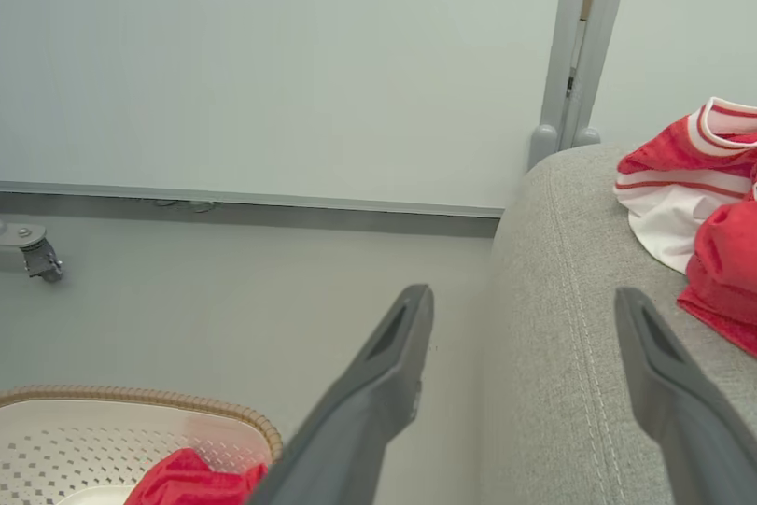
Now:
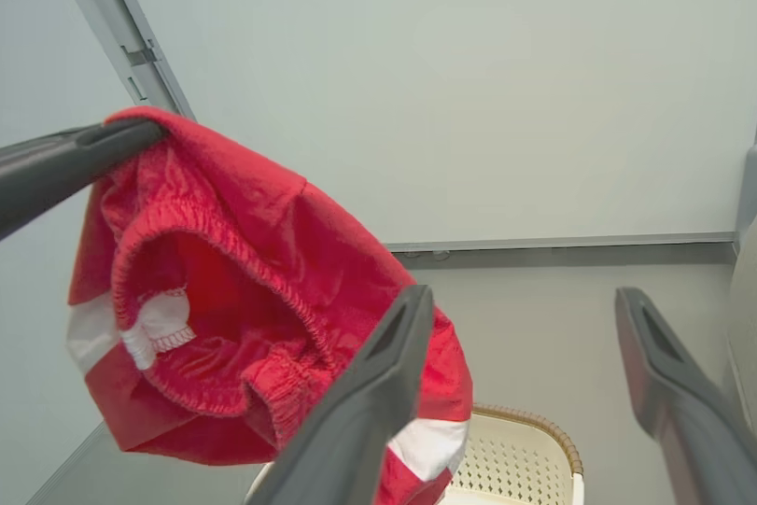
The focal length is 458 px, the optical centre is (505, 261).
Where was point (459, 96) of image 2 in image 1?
[212, 14]
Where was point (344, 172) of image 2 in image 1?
[55, 87]
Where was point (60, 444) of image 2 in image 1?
out of view
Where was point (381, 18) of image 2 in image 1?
out of view
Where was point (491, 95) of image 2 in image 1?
[253, 21]
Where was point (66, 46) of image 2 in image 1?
out of view
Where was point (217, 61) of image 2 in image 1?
out of view
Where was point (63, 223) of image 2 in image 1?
out of view
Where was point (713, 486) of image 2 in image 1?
on the gripper
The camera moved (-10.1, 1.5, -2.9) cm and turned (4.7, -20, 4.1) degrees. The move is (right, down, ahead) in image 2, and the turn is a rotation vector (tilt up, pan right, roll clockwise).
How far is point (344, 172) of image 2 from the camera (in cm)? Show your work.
Same point in image 1: (55, 87)
Lens distortion: too large to triangulate
Depth ≈ 84.3 cm
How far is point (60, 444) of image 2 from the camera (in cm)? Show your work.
Same point in image 1: out of view, so can't triangulate
Depth ≈ 58.0 cm
